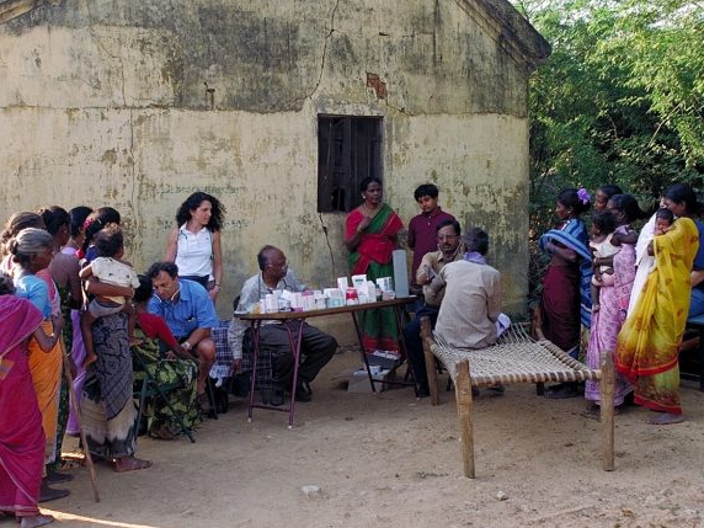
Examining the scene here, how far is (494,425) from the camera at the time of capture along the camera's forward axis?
21.0 ft

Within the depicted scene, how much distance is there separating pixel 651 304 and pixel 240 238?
3.64 m

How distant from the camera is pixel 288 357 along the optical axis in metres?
7.05

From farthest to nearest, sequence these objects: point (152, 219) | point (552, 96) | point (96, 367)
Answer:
1. point (552, 96)
2. point (152, 219)
3. point (96, 367)

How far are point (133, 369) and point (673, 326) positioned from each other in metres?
3.66

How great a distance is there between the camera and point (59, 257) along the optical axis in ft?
17.7

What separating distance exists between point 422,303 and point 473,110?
9.23ft

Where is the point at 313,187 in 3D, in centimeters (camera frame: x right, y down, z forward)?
(-37, -72, 860)

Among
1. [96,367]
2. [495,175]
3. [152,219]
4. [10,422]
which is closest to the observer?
[10,422]

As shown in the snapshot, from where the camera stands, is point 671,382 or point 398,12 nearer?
point 671,382

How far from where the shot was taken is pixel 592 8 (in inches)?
458

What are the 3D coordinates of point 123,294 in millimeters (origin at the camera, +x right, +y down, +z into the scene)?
(-1356, 183, 5378)

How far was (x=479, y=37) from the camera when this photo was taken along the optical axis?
9547mm

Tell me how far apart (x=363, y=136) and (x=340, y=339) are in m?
2.02

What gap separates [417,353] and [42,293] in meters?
3.41

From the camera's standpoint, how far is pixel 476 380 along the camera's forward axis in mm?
5485

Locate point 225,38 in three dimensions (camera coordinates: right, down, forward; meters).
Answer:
(-1.11, -1.98, 8.03)

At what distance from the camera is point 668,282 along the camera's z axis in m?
6.28

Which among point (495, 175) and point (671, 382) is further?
point (495, 175)

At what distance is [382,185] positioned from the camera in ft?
29.5

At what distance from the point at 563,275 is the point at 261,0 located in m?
3.63

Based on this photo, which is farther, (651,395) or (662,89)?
(662,89)

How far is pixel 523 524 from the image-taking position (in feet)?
15.2
